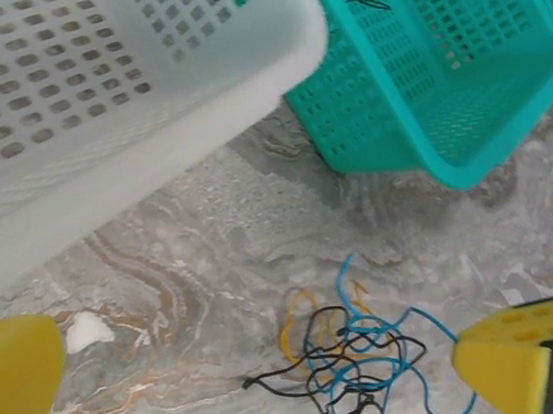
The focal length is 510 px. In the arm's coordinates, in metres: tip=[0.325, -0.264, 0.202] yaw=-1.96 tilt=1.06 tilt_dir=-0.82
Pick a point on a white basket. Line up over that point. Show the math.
White basket: at (113, 58)
Spot straight below the gripper: (69, 379)
Error right in the picture ≈ -0.013 m (measured parallel to the ground, though from here the point appears right of the landing spot)
Error up in the picture ≈ 0.166 m
Picture right, in the arm's axes = (cos(yaw), sin(yaw)) = (cos(-1.96), sin(-1.96)) = (-0.379, -0.925)
Picture up, in the arm's axes = (-sin(yaw), cos(yaw)) = (0.925, -0.379)
Move = error right × picture right + error up × picture up = -0.013 × (-0.379, -0.925) + 0.166 × (0.925, -0.379) = (0.158, -0.051) m
Target = tip + move = (0.325, -0.264) + (0.158, -0.051) = (0.483, -0.315) m
Distance to move = √(0.158² + (-0.051)²) = 0.166 m
Already lined up (within 0.02 m)? 0.166 ≥ 0.02, so no
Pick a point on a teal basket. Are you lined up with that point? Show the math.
Teal basket: at (435, 82)
Spot straight below the gripper: (69, 379)
Error right in the picture ≈ 0.272 m
Error up in the picture ≈ 0.266 m
Picture right, in the arm's axes = (cos(yaw), sin(yaw)) = (cos(-1.96), sin(-1.96)) = (-0.379, -0.925)
Picture up, in the arm's axes = (-sin(yaw), cos(yaw)) = (0.925, -0.379)
Move = error right × picture right + error up × picture up = 0.272 × (-0.379, -0.925) + 0.266 × (0.925, -0.379) = (0.143, -0.352) m
Target = tip + move = (0.325, -0.264) + (0.143, -0.352) = (0.468, -0.616) m
Distance to move = √(0.143² + (-0.352)²) = 0.380 m
Lined up (within 0.02 m)? 0.380 ≥ 0.02, so no
